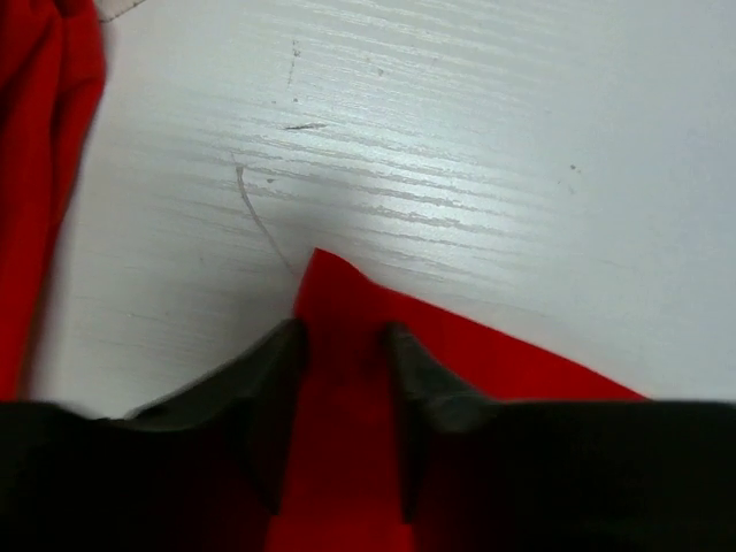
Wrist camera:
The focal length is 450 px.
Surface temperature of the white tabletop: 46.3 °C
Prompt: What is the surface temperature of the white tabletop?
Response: The white tabletop's surface temperature is 46.3 °C.

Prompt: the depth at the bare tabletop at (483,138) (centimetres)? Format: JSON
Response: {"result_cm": 14.9}

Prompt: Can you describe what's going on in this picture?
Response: A dark gripper is positioned over the corner of a red cloth on a scuffed white wood-grain surface, with more red fabric at the left edge.

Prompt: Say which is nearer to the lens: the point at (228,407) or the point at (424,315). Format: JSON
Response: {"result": "point at (228,407)"}

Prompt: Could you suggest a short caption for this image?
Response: Gripper over red cloth on a white surface

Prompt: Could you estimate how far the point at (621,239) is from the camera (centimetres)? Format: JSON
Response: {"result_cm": 15.7}

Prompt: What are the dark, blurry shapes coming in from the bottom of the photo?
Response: They look like the fingers of the gripper that the camera is mounted on.

